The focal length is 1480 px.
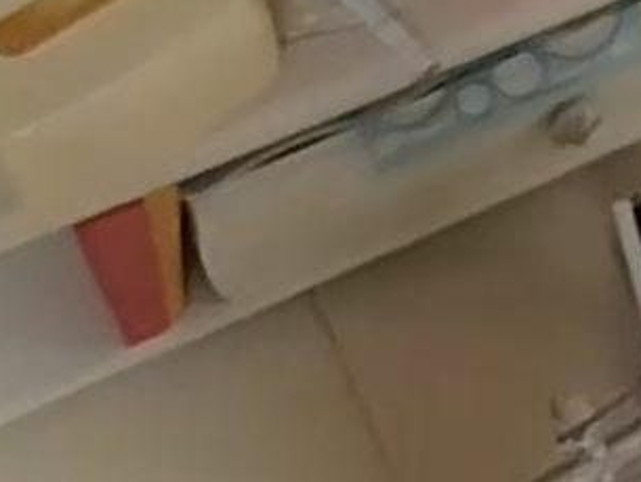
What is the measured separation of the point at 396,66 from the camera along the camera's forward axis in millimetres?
833

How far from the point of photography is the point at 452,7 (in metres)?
0.87

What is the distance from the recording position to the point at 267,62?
0.82 meters

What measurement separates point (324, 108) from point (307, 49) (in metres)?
0.04

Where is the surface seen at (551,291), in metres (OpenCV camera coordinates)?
(0.200, 0.044, 1.269)

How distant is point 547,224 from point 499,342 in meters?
0.11

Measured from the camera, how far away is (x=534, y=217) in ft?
4.16

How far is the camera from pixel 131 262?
1.09 metres

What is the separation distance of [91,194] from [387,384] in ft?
1.58

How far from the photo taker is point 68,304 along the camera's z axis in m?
1.18

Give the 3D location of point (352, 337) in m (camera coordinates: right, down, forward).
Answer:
(0.027, 0.083, 1.267)

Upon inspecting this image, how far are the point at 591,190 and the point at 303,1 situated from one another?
0.49 m

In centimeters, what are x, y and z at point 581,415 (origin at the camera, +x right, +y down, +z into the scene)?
(17.3, 11.6, 97.5)

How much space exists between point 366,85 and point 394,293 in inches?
17.78

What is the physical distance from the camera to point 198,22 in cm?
77.2

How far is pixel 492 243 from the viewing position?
4.159 feet

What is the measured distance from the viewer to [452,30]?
0.88 m
